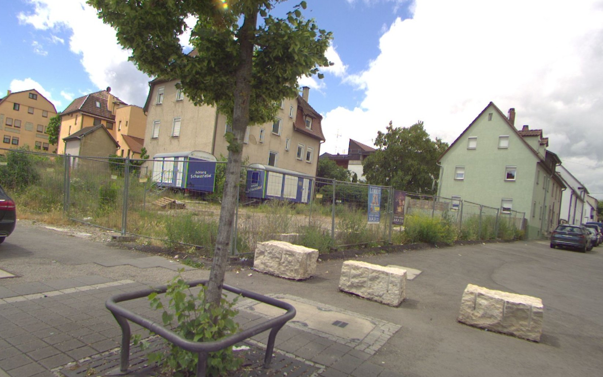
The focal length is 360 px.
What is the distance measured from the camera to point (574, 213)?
1952 inches

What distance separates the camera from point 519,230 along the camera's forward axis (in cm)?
2648

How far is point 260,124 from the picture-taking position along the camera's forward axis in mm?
4623

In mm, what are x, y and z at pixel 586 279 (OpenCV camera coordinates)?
(9068, 2799, 11502)

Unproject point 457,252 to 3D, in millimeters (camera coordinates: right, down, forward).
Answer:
(5812, 2303, 13446)

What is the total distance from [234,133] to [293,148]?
3146 centimetres

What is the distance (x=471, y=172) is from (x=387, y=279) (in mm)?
29006

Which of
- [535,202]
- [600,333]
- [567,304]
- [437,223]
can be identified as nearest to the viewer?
[600,333]

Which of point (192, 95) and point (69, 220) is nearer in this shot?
point (192, 95)

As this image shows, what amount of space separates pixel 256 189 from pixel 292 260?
20.6 metres

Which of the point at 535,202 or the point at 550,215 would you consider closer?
the point at 535,202

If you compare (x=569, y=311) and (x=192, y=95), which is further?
(x=569, y=311)

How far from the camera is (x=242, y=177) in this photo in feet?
8.90

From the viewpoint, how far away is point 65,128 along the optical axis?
6090cm

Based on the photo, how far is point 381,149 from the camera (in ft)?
147

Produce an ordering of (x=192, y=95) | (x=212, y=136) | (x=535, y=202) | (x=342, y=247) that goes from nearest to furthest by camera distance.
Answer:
(x=192, y=95) → (x=342, y=247) → (x=212, y=136) → (x=535, y=202)

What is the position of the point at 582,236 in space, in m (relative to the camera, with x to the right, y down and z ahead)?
(17.27, 2.87, 22.39)

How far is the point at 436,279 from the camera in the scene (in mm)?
8048

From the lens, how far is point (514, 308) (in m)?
4.88

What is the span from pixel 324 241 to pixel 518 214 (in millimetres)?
25352

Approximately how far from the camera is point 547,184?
31903mm

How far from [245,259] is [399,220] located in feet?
23.7

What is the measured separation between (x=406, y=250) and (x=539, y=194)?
24.0 m
